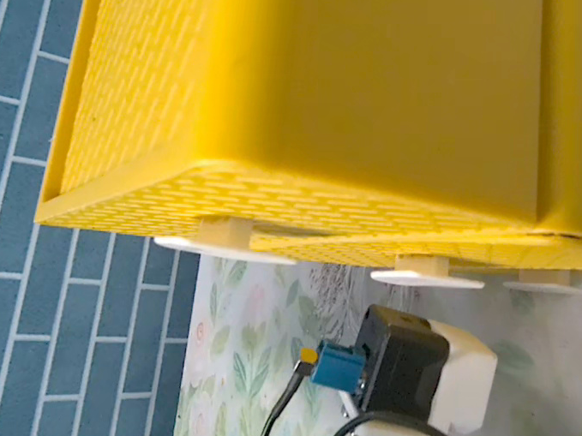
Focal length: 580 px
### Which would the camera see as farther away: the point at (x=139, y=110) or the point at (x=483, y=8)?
the point at (x=139, y=110)

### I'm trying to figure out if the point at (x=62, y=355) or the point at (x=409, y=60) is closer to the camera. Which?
the point at (x=409, y=60)

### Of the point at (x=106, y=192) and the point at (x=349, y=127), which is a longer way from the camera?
the point at (x=106, y=192)

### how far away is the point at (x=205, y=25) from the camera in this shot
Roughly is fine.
about 0.10 m

